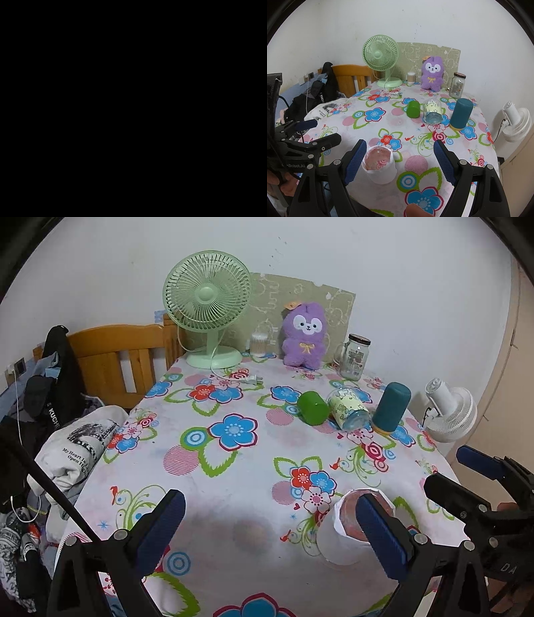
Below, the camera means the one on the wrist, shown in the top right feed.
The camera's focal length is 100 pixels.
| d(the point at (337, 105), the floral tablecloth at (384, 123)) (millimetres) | 493 |
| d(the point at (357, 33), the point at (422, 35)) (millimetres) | 532 |
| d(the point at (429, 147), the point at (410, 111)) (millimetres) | 147 |
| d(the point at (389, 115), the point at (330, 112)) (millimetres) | 287 |
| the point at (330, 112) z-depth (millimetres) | 406 |
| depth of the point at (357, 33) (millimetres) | 640 |
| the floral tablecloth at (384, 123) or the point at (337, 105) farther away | point at (337, 105) |
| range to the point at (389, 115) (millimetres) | 392 |
